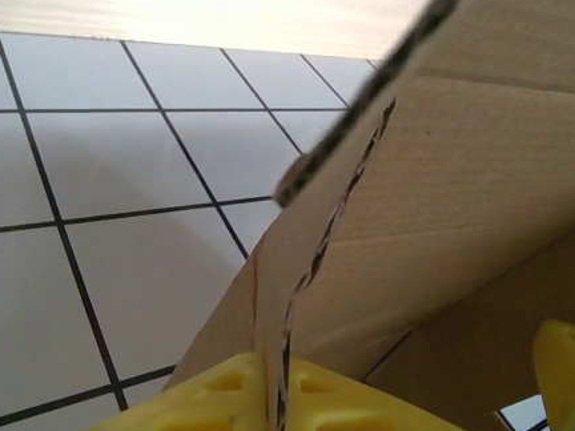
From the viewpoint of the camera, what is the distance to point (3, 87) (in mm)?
340

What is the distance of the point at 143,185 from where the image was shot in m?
0.328

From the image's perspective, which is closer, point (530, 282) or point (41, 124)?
point (530, 282)

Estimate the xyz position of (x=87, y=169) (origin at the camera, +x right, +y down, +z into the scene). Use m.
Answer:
(-0.124, -0.028, 0.319)

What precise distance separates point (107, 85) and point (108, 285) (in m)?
0.185

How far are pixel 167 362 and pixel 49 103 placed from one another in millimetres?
205

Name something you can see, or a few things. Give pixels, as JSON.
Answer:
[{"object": "paper box", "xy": [526, 140]}]

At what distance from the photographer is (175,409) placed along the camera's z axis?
7.3 centimetres

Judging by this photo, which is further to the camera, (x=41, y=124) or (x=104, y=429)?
(x=41, y=124)

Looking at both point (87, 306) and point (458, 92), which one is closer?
point (458, 92)

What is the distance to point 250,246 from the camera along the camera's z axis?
32.8cm

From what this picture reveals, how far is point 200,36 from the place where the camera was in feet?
1.573

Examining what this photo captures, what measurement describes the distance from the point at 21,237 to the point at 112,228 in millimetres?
48

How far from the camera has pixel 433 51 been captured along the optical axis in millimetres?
69

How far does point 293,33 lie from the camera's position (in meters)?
0.535

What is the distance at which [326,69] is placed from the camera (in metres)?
0.558

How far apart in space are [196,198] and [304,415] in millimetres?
276

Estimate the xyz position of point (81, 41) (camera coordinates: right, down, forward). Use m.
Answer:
(-0.168, -0.142, 0.416)
